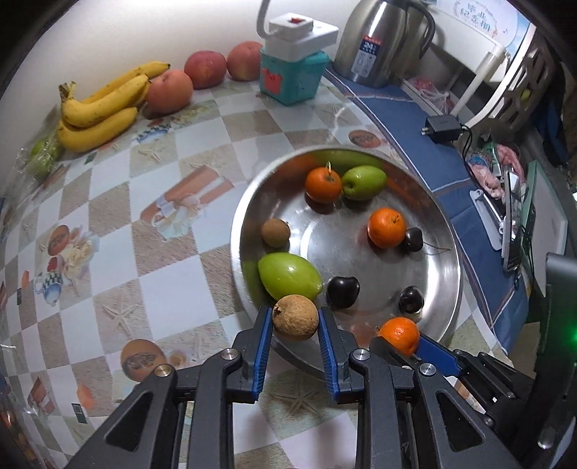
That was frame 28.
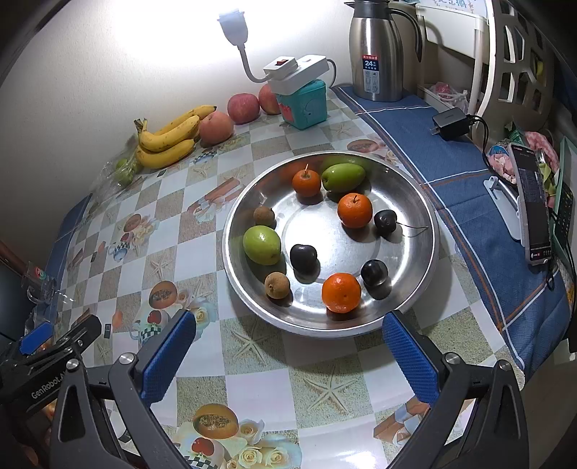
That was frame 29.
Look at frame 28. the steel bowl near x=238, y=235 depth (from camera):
6.6 inches
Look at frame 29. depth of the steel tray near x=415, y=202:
8.7 inches
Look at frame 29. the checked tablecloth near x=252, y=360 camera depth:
7.8 inches
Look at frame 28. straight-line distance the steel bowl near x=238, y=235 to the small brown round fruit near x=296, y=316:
3.4 inches
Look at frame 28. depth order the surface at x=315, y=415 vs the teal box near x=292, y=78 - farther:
The teal box near x=292, y=78
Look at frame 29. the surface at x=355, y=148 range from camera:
12.5 inches
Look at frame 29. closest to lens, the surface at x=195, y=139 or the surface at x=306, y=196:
The surface at x=306, y=196
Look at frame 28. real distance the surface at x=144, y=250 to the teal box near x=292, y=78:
11.0 inches
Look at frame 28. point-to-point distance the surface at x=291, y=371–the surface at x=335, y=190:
6.6 inches
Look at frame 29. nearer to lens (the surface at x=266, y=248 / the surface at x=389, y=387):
The surface at x=389, y=387
